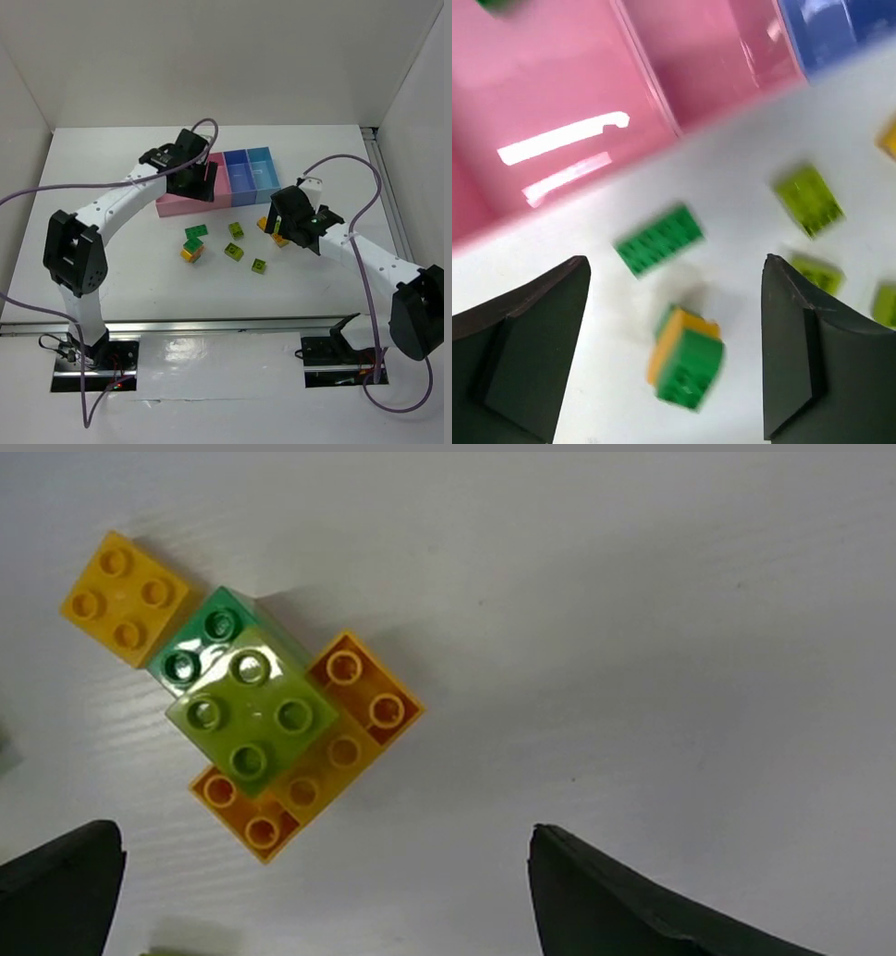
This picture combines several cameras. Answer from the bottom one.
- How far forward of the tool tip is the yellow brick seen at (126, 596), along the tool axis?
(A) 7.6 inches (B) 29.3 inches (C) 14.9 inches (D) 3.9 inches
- (D) 3.9 inches
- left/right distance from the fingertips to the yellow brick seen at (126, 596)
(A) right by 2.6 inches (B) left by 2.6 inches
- (B) left by 2.6 inches
